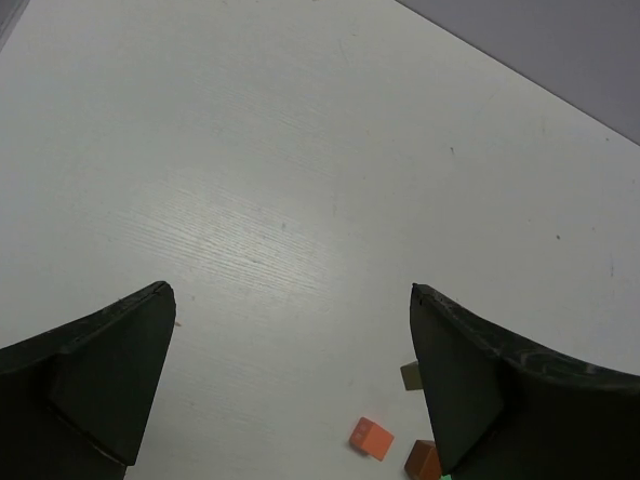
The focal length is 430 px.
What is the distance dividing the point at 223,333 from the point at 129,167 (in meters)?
0.196

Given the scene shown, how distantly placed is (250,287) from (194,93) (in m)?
0.221

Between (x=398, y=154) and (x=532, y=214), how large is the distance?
22.2cm

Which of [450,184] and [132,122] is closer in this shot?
[132,122]

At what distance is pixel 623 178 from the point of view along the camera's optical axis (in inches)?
26.87

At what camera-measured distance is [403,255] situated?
1.712ft

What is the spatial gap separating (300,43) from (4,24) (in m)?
0.309

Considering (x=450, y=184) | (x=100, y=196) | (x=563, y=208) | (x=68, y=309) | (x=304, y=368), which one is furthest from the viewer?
(x=563, y=208)

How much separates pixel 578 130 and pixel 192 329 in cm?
63.5

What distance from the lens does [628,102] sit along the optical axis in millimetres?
637

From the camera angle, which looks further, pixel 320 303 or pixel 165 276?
pixel 320 303

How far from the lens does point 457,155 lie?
22.62 inches

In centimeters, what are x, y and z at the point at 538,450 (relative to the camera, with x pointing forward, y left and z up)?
(6.8, -3.5, -3.4)

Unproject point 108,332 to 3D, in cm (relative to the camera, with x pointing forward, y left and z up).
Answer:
(9.9, 5.1, -2.2)

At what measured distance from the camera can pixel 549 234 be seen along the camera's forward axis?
0.610m

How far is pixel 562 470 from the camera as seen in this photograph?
6.5 cm

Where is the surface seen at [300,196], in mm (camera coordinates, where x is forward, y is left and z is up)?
(487, 23, 50)

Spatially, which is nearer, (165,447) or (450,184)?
(165,447)

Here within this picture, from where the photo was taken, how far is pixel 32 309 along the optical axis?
377 mm

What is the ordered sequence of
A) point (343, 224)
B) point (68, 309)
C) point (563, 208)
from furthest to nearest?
1. point (563, 208)
2. point (343, 224)
3. point (68, 309)

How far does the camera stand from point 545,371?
74 mm

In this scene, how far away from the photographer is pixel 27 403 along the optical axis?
0.070 meters

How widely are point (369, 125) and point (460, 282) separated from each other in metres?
0.229
